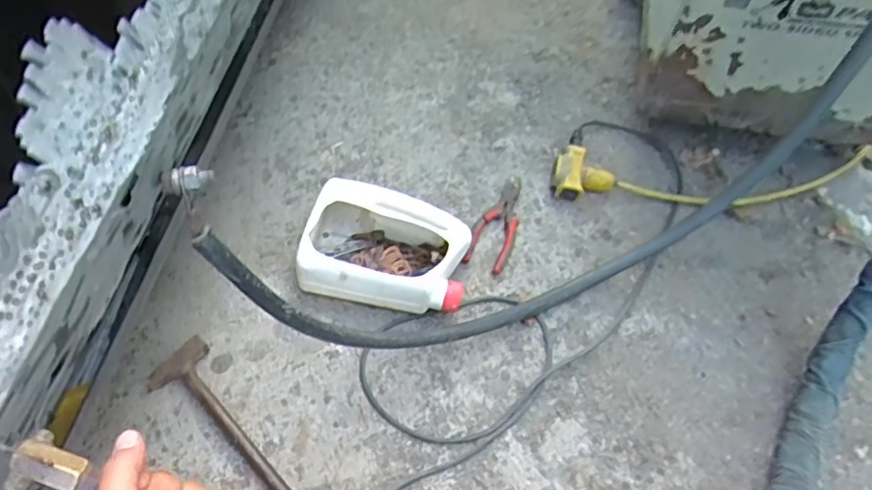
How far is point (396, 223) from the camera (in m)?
0.810
